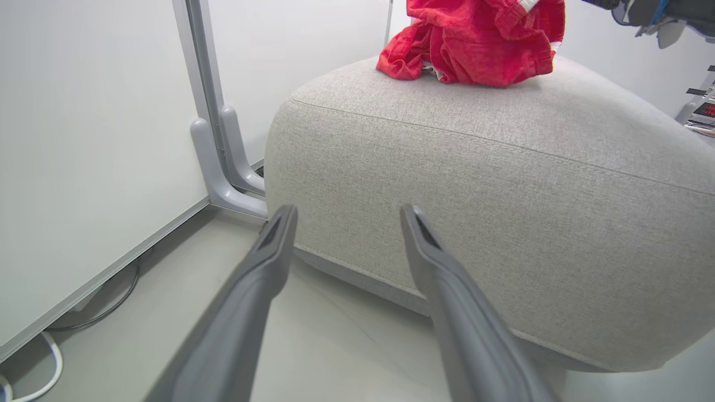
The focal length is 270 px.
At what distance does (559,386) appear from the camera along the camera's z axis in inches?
14.92

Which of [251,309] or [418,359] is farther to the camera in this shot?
[418,359]

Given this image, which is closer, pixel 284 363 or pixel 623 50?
pixel 284 363

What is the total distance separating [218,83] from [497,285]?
574 mm

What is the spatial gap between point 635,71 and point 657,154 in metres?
1.220

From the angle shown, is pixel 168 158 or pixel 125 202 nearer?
pixel 125 202

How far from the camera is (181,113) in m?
0.466

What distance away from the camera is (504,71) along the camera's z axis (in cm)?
30.7

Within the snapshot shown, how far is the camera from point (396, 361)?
1.319 ft

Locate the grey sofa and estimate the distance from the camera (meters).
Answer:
(503, 184), 0.255 meters

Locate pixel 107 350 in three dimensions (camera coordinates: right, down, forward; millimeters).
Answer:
(-365, 232, 380)

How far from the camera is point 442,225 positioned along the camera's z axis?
291mm

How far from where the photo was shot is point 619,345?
0.268m

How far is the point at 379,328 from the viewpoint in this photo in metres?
0.442

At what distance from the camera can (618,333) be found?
261 millimetres

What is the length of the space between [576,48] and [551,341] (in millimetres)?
1246

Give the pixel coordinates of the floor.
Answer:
[335,347]

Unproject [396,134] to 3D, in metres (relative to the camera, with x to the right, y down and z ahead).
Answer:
(0.043, -0.062, 0.291)

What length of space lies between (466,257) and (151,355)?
45.7 centimetres
